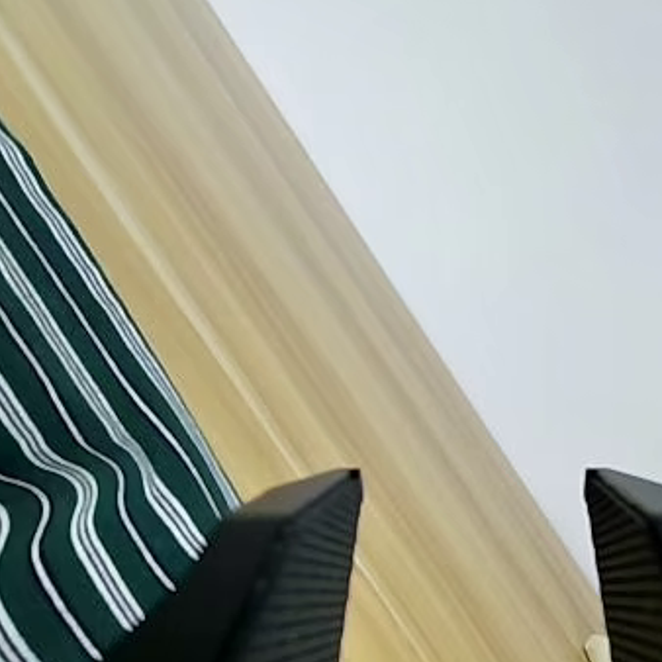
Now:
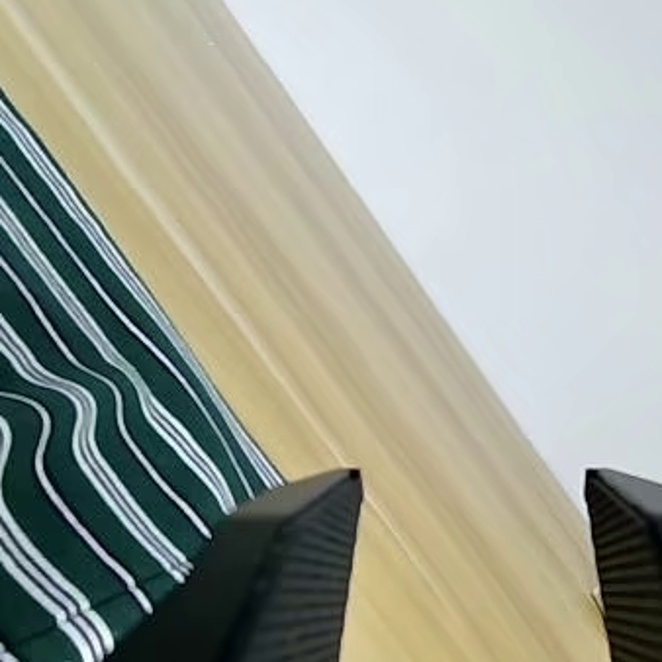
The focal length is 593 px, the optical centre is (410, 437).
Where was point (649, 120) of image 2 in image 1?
[646, 187]
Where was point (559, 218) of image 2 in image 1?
[557, 276]
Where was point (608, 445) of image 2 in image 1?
hidden
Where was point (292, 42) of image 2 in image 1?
[304, 101]
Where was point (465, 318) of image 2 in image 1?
[462, 368]
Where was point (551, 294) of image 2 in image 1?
[548, 349]
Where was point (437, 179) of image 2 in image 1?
[439, 235]
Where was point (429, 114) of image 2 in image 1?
[433, 174]
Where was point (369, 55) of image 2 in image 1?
[376, 117]
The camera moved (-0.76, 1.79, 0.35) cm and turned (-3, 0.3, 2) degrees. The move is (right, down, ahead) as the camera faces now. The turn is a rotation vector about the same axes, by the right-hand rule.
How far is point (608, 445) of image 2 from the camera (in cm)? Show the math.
In image 1: hidden, so can't triangulate
Estimated depth: about 64.2 cm
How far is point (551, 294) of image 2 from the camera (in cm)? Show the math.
In image 1: (548, 349)
Lens distortion: small
Without the rotation = (548, 349) rotated by (3, -0.3, -2) degrees = (542, 312)
Shift in y = 312 - 294 = 18 px
Pixels from centre = 312 - 437 = -125 px
Depth = (focal length * move down - pixels from centre * move ahead) / shift = (593 * 1.79 - (-125) * 0.35) / 18 = (1061.47 - (-43.75)) / 18 = 1105.22 / 18 = 61.4 cm
